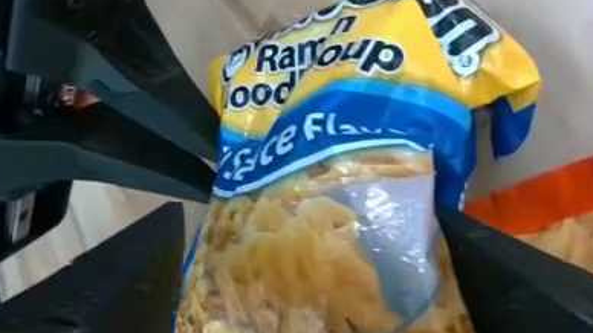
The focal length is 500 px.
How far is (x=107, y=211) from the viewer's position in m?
0.282

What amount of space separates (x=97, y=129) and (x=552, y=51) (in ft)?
0.472

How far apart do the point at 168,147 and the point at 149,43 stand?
0.122 ft

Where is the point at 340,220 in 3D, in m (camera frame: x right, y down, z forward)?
(0.008, 0.010, 0.098)

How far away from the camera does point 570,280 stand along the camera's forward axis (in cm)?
7.2

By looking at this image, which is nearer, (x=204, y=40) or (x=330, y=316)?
(x=330, y=316)

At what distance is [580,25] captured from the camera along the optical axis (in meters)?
0.114

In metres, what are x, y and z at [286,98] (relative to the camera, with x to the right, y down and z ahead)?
(-0.003, -0.017, 0.121)

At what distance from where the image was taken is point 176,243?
94mm

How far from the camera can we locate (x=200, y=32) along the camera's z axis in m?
0.214

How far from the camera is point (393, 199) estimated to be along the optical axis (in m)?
0.094

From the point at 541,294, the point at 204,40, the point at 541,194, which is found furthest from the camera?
the point at 204,40

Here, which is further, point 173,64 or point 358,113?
point 173,64

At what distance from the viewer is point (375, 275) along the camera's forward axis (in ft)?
0.299

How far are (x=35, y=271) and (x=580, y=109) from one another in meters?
0.377

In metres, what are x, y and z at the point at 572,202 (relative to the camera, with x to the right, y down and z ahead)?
(0.058, 0.008, 0.110)

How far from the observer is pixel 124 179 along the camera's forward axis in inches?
6.64

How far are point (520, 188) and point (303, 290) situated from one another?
0.191ft

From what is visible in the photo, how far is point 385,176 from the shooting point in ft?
0.319

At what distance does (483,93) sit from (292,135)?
41 mm

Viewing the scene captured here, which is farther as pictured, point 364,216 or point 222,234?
point 222,234

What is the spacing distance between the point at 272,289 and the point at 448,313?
1.35 inches

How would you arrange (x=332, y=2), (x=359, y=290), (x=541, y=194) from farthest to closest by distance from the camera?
(x=332, y=2), (x=541, y=194), (x=359, y=290)
